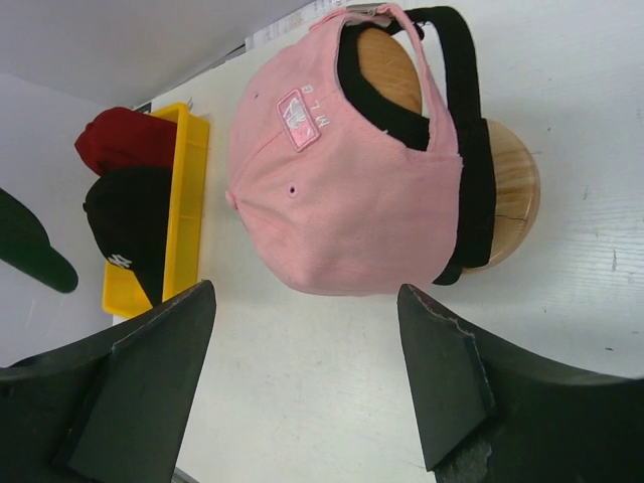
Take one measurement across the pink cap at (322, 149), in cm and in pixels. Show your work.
Actual size: about 13.7 cm
Edge pixels: (229, 149), (457, 149)
Size in the image = 457 - 229 = 228 px
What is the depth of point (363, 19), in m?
0.217
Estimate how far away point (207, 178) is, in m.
0.682
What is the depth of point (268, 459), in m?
0.539
